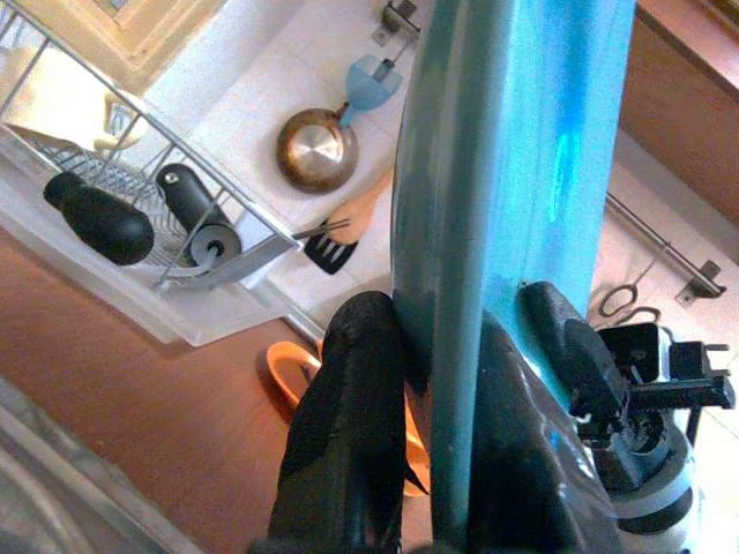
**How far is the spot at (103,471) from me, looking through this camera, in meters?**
0.20

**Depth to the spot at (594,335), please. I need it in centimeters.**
22

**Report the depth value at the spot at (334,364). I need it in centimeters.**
7

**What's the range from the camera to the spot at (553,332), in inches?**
8

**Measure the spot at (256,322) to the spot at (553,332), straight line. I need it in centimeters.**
43

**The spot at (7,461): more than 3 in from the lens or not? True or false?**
True

